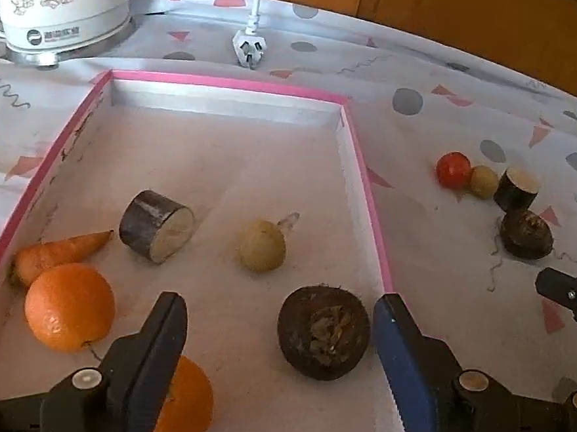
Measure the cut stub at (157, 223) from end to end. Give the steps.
Actual size ≈ 3.1 cm
Edge pixels: (139, 254), (172, 199)
Size in the image = √((172 − 139)² + (254 − 199)²) = 64 px
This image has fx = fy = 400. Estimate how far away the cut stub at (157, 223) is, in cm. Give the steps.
Depth = focal length × actual size / size in the image = 400 × 3.1 / 64 = 19.4 cm
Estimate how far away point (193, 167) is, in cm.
25.7
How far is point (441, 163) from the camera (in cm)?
29.7
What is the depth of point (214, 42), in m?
0.40
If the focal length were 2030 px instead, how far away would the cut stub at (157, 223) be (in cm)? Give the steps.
Depth = focal length × actual size / size in the image = 2030 × 3.1 / 64 = 98.3 cm
